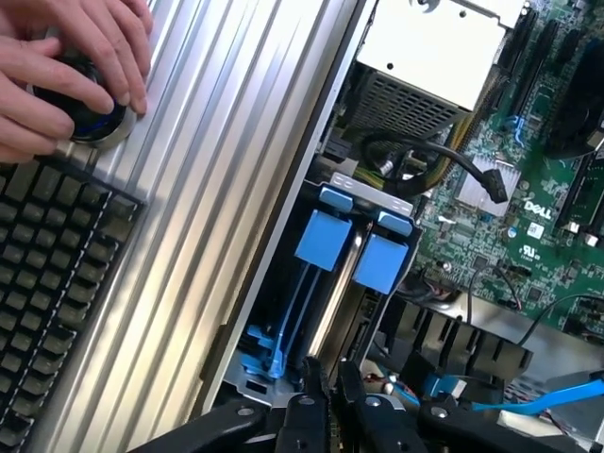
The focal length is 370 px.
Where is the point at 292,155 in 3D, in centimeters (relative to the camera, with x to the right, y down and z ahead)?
(-0.8, -6.9, 34.1)

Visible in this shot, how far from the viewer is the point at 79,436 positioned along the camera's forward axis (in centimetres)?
34.3

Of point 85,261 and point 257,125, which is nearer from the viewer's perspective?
point 85,261

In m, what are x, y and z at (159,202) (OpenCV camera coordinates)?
(-0.130, -0.026, 0.340)

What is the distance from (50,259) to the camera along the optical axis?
301mm

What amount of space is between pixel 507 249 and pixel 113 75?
35.8cm

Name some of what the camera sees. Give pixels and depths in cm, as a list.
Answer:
- disk (327, 239): 18.7 cm

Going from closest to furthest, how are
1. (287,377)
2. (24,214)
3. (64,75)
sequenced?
(287,377), (64,75), (24,214)

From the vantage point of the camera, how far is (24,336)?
30.4cm

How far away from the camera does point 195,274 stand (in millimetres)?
344

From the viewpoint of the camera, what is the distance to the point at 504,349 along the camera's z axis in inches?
10.09

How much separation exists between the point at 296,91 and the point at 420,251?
18.3 cm

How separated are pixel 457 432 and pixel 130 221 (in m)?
0.301

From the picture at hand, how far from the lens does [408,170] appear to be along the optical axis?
315 mm

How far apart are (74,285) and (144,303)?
62 mm

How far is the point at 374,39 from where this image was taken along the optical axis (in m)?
0.174

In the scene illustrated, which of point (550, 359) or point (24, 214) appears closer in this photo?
point (24, 214)

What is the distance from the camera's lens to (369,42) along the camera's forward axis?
17.4cm
